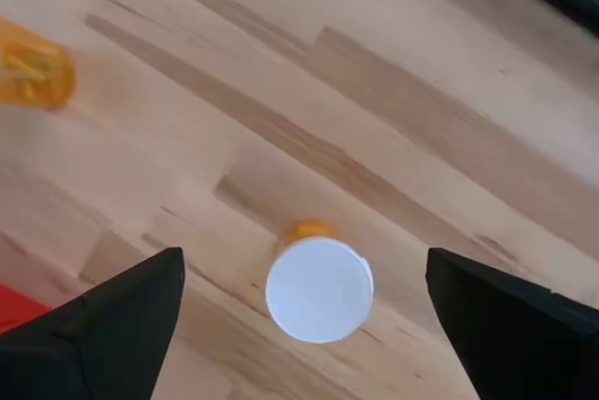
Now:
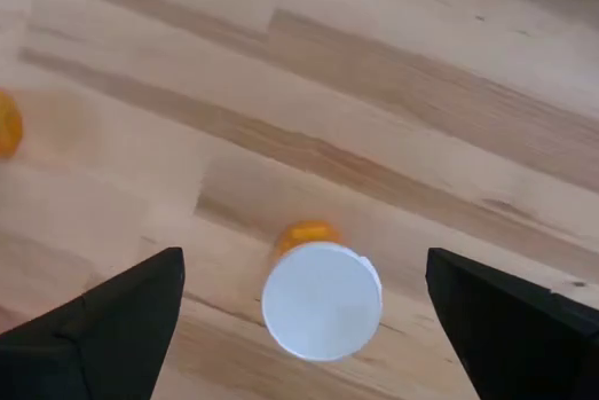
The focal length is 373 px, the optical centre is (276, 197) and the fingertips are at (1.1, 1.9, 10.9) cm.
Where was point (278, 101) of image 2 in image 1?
[310, 108]
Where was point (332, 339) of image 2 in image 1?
[324, 326]
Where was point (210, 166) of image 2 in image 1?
[236, 154]
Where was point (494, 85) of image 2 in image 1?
[505, 134]
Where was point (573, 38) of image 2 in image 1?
[580, 107]
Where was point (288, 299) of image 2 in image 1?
[290, 283]
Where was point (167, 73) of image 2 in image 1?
[216, 63]
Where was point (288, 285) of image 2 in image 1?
[291, 273]
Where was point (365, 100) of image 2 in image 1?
[388, 123]
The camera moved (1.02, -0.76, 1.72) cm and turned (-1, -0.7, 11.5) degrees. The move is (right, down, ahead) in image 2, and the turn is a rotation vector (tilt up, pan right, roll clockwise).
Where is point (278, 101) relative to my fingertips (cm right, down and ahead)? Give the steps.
Match in image 1: (310, 108)
Lens distortion: small
With the camera's turn undone = (310, 108) rotated by (1, 0.7, -11.5) degrees = (296, 96)
Shift in x = 296 - 278 = 18 px
Pixels from centre = 296 - 276 = 20 px
Depth = (focal length × move right - pixels from centre × move ahead) / shift = (373 × 1.02 - 20 × 1.72) / 18 = (380.46 - 34.4) / 18 = 346.06 / 18 = 19.2 cm
Right of the camera = (x - centre x) × depth / focal length = (278 - 276) × 19.2 / 373 = 0.1 cm
Down from the camera = (y - centre y) × depth / focal length = (101 - 197) × 19.2 / 373 = -4.9 cm
From the fingertips = (right, down, depth) - fingertips = (0.1, -4.9, 19.2) - (1.1, 1.9, 10.9) = (-1.0, -6.8, 8.3) cm
Would the fingertips close on that exact spot? no
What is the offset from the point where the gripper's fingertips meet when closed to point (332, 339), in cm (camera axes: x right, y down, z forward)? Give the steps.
Match in image 1: (324, 326)
Lens distortion: small
With the camera's turn undone = (324, 326) rotated by (1, 0.7, -11.5) degrees = (352, 307)
Shift in y = 307 - 339 = -32 px
Pixels from centre = 307 - 197 = 110 px
Depth = (focal length × move down - pixels from centre × move ahead) / shift = (373 × (-0.76) - 110 × 1.72) / (-32) = (-283.48 - 189.2) / (-32) = -472.68 / (-32) = 14.8 cm
Right of the camera = (x - centre x) × depth / focal length = (332 - 276) × 14.8 / 373 = 2.2 cm
Down from the camera = (y - centre y) × depth / focal length = (339 - 197) × 14.8 / 373 = 5.6 cm
From the fingertips = (right, down, depth) - fingertips = (2.2, 5.6, 14.8) - (1.1, 1.9, 10.9) = (1.1, 3.7, 3.9) cm
Would the fingertips close on that exact spot? no
